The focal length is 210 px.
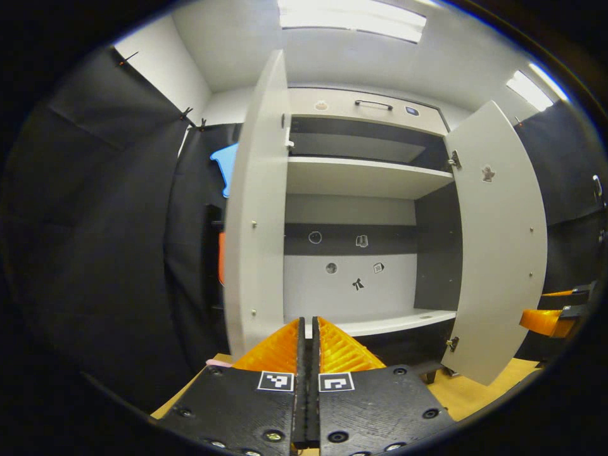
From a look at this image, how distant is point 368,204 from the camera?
65.5cm

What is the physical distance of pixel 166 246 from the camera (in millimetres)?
714

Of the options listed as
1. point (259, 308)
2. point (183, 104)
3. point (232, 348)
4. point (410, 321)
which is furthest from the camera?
point (183, 104)

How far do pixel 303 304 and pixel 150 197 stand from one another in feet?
2.458

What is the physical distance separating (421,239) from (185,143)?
1.192m

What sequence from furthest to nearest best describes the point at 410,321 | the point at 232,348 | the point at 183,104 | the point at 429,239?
the point at 183,104 > the point at 429,239 > the point at 410,321 > the point at 232,348

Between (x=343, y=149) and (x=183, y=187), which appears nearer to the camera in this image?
(x=343, y=149)

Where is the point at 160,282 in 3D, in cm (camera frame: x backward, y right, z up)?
(-63.0, -58.5, -24.6)

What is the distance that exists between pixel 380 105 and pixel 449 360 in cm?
84.1

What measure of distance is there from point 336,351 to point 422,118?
24.94 inches

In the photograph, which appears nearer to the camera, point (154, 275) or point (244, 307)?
point (244, 307)

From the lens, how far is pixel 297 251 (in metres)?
0.645

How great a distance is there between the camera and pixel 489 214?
0.295 metres

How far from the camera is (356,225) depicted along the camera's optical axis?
65.0 centimetres

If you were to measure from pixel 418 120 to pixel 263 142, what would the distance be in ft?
1.608

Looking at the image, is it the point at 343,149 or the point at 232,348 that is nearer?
the point at 232,348

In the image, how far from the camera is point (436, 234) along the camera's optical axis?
0.527 meters

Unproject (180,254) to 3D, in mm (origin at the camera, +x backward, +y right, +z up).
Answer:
(-725, -525, -123)

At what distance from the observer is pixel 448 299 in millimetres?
433

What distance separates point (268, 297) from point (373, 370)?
19.4 cm

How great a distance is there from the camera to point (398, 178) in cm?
45.9

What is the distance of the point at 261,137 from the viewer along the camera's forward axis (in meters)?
0.173

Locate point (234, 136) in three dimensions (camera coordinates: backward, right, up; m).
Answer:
(-0.890, -0.363, 0.531)
